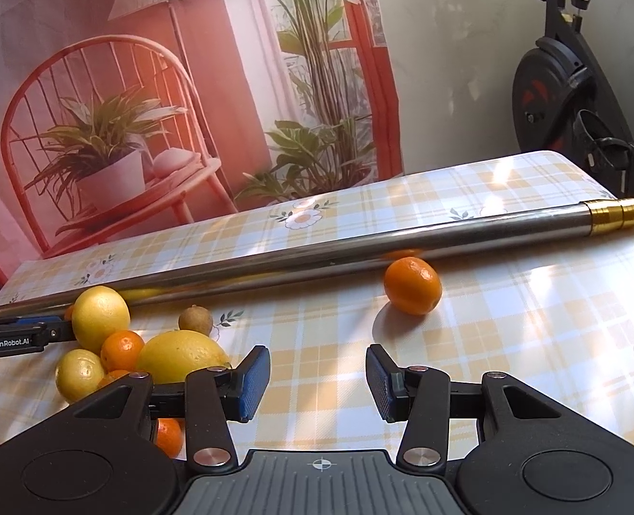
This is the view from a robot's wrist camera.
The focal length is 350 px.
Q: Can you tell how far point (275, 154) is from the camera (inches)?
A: 30.9 inches
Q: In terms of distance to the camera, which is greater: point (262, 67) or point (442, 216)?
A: point (262, 67)
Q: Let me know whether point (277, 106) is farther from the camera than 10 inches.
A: yes
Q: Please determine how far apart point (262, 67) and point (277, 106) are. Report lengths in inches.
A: 3.9 inches
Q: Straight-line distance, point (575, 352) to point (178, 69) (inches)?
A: 28.4 inches
